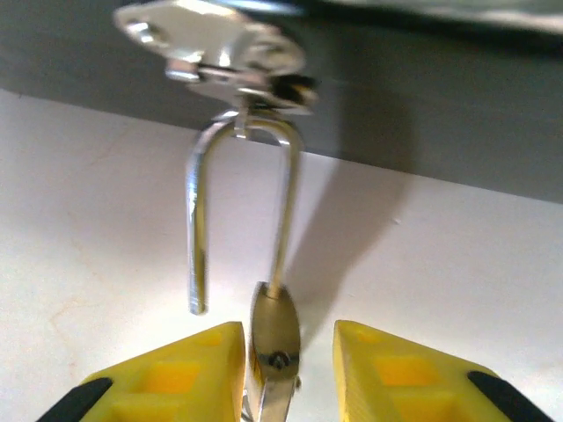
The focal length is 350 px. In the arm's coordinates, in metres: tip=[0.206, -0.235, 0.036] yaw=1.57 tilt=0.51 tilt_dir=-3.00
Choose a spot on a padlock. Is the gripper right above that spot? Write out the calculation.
Padlock: at (274, 338)
Where the gripper would land: (287, 339)
Offset right in the image ≈ -0.004 m
Offset up in the image ≈ 0.000 m
Image right, in the arm's axes = (cos(yaw), sin(yaw)) = (cos(1.57), sin(1.57)) = (0.001, 1.000)
Image up, in the arm's axes = (-sin(yaw), cos(yaw)) = (-1.000, 0.001)
Move = offset right · image right + offset up · image up = -0.004 · (0.001, 1.000) + 0.000 · (-1.000, 0.001) = (0.000, -0.004) m
New position = tip + move = (0.206, -0.235) + (0.000, -0.004) = (0.206, -0.239) m
Distance to move = √(0.000² + (-0.004)²) = 0.004 m
Lined up (within 0.02 m)? 0.004 < 0.02, so yes
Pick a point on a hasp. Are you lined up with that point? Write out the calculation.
Hasp: at (221, 48)
Where the gripper would land: (287, 339)
Offset right in the image ≈ -0.004 m
Offset up in the image ≈ 0.053 m
Image right, in the arm's axes = (cos(yaw), sin(yaw)) = (cos(1.57), sin(1.57)) = (0.001, 1.000)
Image up, in the arm's axes = (-sin(yaw), cos(yaw)) = (-1.000, 0.001)
Move = offset right · image right + offset up · image up = -0.004 · (0.001, 1.000) + 0.053 · (-1.000, 0.001) = (-0.053, -0.004) m
New position = tip + move = (0.206, -0.235) + (-0.053, -0.004) = (0.153, -0.239) m
Distance to move = √((-0.053)² + (-0.004)²) = 0.053 m
Lined up (within 0.02 m)? 0.053 ≥ 0.02, so no
